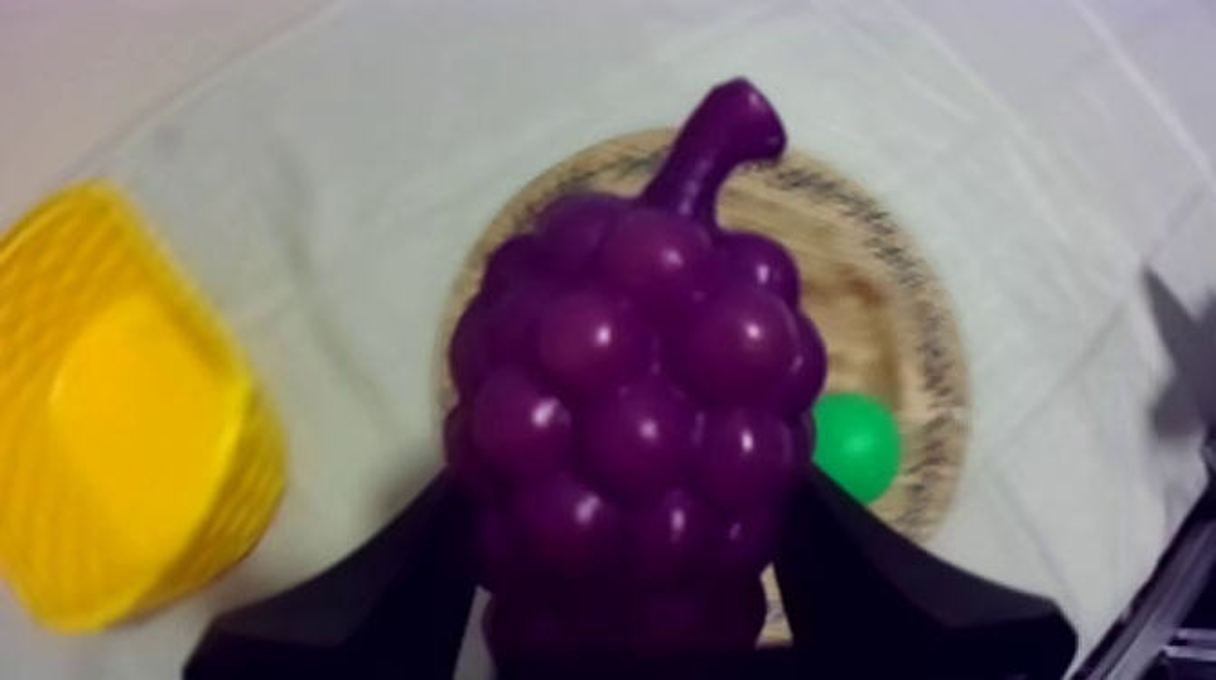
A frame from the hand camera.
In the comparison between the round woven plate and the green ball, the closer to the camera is the green ball.
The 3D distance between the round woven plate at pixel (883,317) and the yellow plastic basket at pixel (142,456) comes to 0.49 m.
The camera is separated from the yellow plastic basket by 0.37 m.
